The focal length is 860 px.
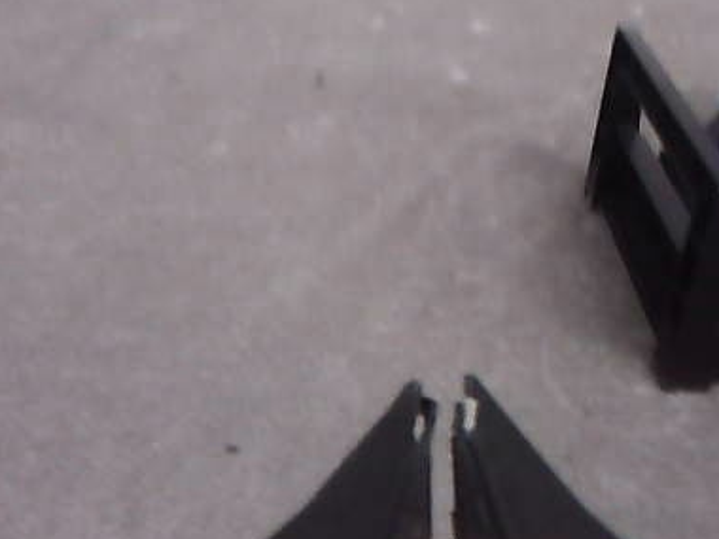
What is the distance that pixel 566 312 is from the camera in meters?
0.314

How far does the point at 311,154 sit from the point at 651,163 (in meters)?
0.158

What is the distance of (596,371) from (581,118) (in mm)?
184

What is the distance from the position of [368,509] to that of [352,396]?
0.642 feet

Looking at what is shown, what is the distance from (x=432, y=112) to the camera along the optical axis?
0.435 meters

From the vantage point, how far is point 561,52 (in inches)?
19.50

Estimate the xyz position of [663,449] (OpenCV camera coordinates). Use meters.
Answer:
(0.094, 0.056, 0.265)

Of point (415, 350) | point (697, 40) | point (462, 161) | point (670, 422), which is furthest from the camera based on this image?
point (697, 40)

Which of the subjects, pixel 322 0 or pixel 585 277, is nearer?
pixel 585 277

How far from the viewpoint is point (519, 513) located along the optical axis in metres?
0.087

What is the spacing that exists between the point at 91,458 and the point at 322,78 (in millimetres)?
259

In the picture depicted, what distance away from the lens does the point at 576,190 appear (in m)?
0.378

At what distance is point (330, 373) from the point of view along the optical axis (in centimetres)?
29.2

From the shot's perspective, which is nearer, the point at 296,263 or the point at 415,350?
the point at 415,350

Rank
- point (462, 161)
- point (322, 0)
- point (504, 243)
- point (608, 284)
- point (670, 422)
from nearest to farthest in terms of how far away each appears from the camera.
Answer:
point (670, 422) < point (608, 284) < point (504, 243) < point (462, 161) < point (322, 0)

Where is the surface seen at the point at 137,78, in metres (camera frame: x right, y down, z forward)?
(-0.117, -0.101, 0.461)

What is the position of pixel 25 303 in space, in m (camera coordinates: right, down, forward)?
(-0.118, 0.011, 0.321)

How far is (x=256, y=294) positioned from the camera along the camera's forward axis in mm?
325

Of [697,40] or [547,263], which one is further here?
[697,40]

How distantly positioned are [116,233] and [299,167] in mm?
86

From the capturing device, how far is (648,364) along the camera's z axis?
0.294 meters

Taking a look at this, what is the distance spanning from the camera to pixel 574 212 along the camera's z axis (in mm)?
365

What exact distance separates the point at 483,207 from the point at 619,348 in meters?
0.097
